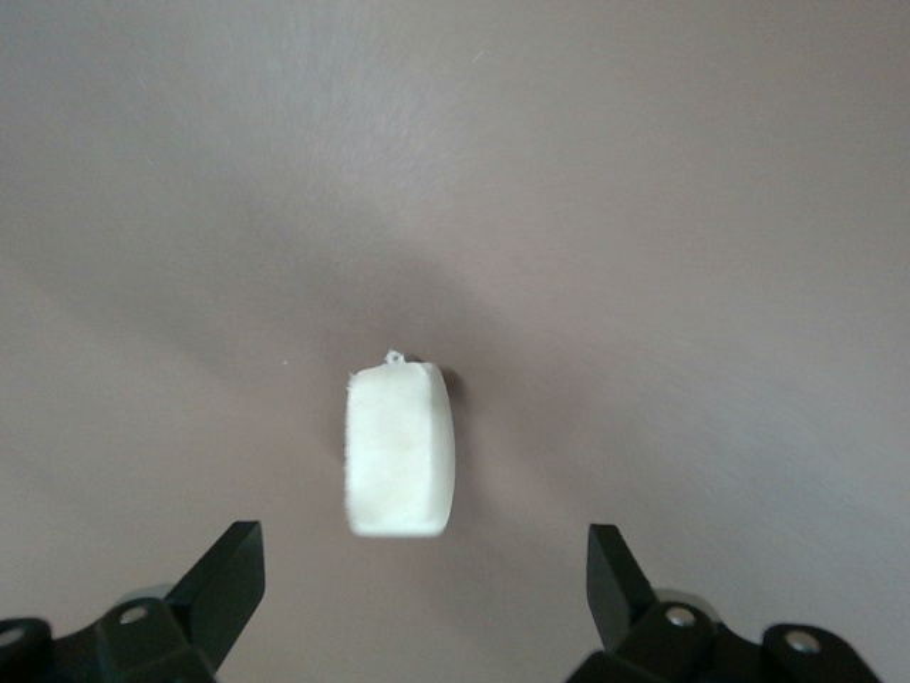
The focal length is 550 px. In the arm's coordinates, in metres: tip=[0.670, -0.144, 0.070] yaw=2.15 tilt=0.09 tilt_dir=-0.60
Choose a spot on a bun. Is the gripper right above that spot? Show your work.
Bun: pixel (401, 448)
Going straight down, the gripper lands at: (442, 496)
Gap right in the picture ≈ -0.015 m
Gap up in the picture ≈ 0.019 m
Picture right, in the arm's axes = (cos(yaw), sin(yaw)) = (cos(2.15), sin(2.15)) = (-0.547, 0.837)
Picture up, in the arm's axes = (-sin(yaw), cos(yaw)) = (-0.837, -0.547)
Move = gap right · picture right + gap up · picture up = -0.015 · (-0.547, 0.837) + 0.019 · (-0.837, -0.547) = (-0.008, -0.023) m
Target = tip + move = (0.670, -0.144) + (-0.008, -0.023) = (0.662, -0.167) m
Length of the move = √((-0.008)² + (-0.023)²) = 0.024 m
Lined up (within 0.02 m)? 0.024 ≥ 0.02, so no
